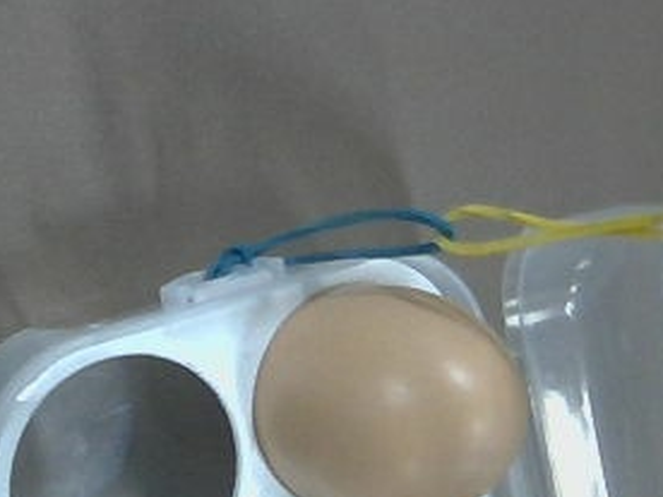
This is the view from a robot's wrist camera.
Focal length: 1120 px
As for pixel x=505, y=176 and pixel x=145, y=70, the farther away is pixel x=505, y=176.
